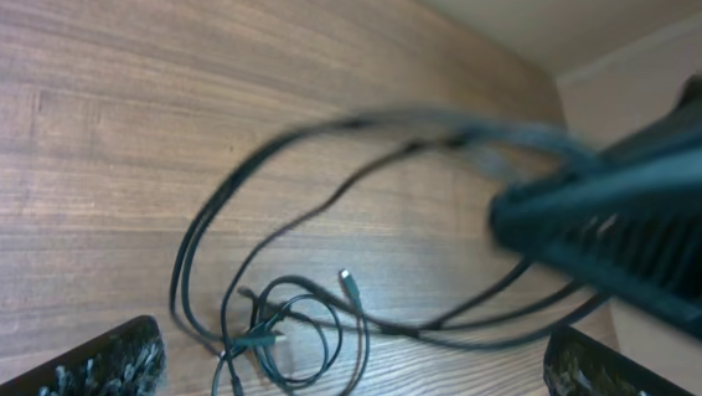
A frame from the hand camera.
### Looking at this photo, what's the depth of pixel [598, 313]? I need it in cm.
The camera is 78 cm from pixel [598, 313].

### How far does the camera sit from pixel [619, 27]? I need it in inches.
Estimated at 31 in.

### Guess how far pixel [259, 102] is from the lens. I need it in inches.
About 16 in.

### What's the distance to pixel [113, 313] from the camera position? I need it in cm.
Somewhere near 29 cm.

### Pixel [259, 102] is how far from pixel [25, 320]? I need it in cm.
roughly 26 cm

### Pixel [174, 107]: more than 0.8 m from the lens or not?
no

